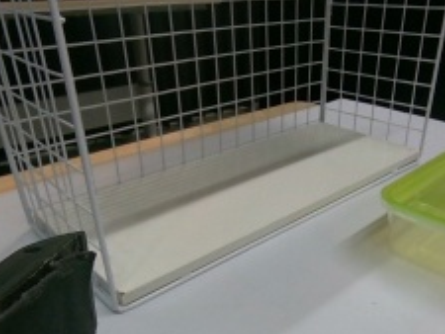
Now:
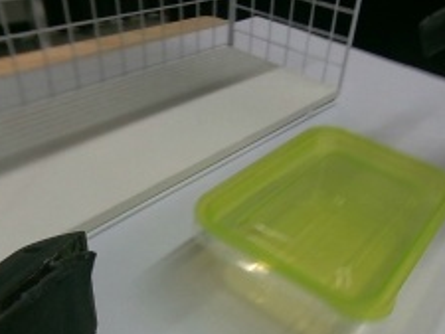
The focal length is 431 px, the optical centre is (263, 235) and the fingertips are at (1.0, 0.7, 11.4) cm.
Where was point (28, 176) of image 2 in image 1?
[173, 218]
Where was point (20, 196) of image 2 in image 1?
[168, 231]
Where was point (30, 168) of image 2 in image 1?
[174, 213]
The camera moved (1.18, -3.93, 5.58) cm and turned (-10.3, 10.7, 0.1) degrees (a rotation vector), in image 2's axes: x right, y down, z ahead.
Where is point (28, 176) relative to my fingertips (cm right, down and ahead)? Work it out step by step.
Same point in image 1: (173, 218)
Lens distortion: small
Corrected for the turn = (173, 218) rotated by (10.3, -10.7, -0.1) degrees = (81, 136)
Shift in x = 81 - 28 = 53 px
Pixels from centre = 81 - 263 = -182 px
Depth = (focal length * move right - pixels from centre * move ahead) / shift = (431 * 1.18 - (-182) * 5.58) / 53 = (508.58 - (-1015.56)) / 53 = 1524.14 / 53 = 28.8 cm
Right of the camera = (x - centre x) * depth / focal length = (28 - 263) * 28.8 / 431 = -15.7 cm
Down from the camera = (y - centre y) * depth / focal length = (176 - 235) * 28.8 / 431 = -3.9 cm
Offset = (right, down, depth) - fingertips = (-15.7, -3.9, 28.8) - (1.0, 0.7, 11.4) = (-16.7, -4.6, 17.4) cm
Between the fingers? no
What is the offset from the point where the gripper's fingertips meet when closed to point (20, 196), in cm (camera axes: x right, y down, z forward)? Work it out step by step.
Same point in image 1: (168, 231)
Lens distortion: small
Corrected for the turn = (168, 231) rotated by (10.3, -10.7, -0.1) degrees = (76, 150)
Shift in x = 76 - 20 = 56 px
Pixels from centre = 76 - 263 = -187 px
Depth = (focal length * move right - pixels from centre * move ahead) / shift = (431 * 1.18 - (-187) * 5.58) / 56 = (508.58 - (-1043.46)) / 56 = 1552.04 / 56 = 27.7 cm
Right of the camera = (x - centre x) * depth / focal length = (20 - 263) * 27.7 / 431 = -15.6 cm
Down from the camera = (y - centre y) * depth / focal length = (196 - 235) * 27.7 / 431 = -2.5 cm
Offset = (right, down, depth) - fingertips = (-15.6, -2.5, 27.7) - (1.0, 0.7, 11.4) = (-16.6, -3.2, 16.3) cm
Between the fingers? no
